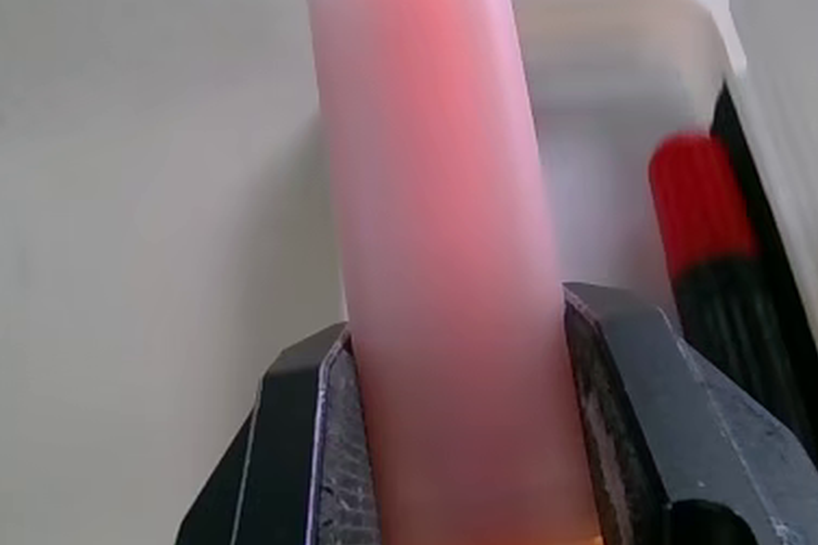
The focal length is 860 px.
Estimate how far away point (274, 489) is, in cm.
7.0
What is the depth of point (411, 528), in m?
0.090
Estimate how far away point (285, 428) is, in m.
0.076
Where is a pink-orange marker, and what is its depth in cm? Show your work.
Pixel: (450, 265)
Endpoints: (350, 311), (558, 284)
Span in the image = sqrt((558 - 350)**2 + (311 - 284)**2) = 210 px
Actual span ~ 2.3 cm
Distance = focal length * actual span / span in the image = 860 * 2.3 / 210 = 9.4 cm
